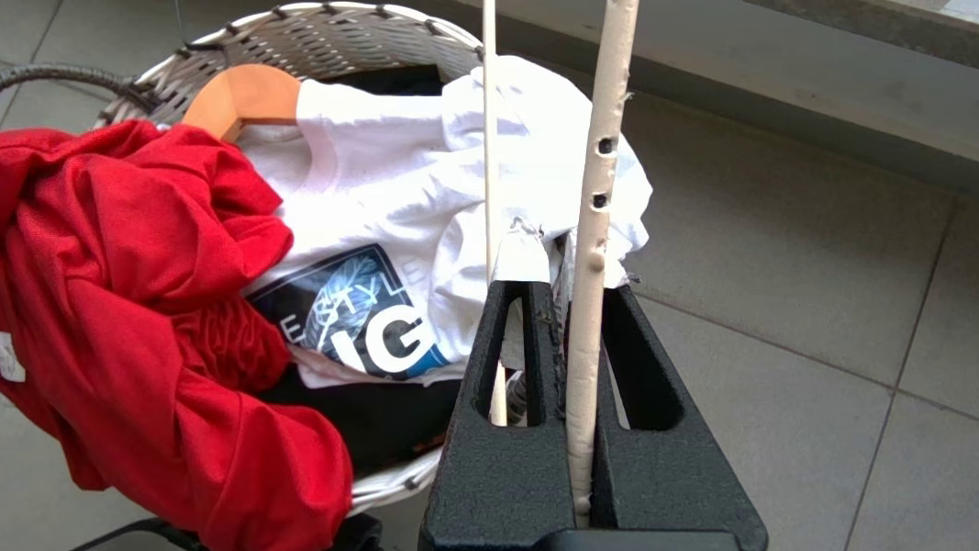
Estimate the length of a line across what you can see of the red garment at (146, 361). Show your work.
Actual size ≈ 25.2 cm
Edge pixels: (87, 134), (190, 529)
Apparent size = √((190 - 87)² + (529 - 134)²) = 408 px
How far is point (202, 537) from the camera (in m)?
0.344
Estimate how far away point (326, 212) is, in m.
0.390
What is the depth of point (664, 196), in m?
0.705
